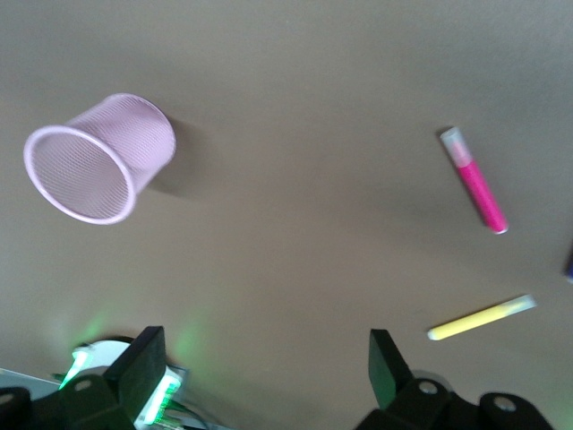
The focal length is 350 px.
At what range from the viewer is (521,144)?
315 millimetres

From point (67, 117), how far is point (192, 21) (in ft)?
0.56

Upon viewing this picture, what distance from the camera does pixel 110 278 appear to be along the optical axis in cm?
49.1

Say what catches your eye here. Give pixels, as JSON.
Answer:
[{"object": "pale pink mesh-patterned cup", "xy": [100, 159]}]

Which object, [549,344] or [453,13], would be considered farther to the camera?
[549,344]

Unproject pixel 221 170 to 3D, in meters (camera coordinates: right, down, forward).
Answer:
(-0.071, -0.051, 0.366)

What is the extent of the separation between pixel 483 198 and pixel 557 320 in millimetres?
231

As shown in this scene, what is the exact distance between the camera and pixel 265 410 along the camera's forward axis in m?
0.67

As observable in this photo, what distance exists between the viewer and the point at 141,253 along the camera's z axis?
45.4cm

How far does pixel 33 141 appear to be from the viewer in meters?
0.26

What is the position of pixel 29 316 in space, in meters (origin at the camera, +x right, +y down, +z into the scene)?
(-0.432, 0.163, 0.573)

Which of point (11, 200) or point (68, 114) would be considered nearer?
point (68, 114)

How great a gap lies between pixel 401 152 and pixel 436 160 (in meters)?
0.04

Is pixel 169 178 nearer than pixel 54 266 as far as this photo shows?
Yes

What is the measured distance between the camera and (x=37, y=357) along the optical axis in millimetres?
654

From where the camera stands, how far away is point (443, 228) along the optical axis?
1.237 ft

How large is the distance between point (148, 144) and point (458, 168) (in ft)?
0.95

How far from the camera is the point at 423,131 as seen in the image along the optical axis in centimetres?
31.8
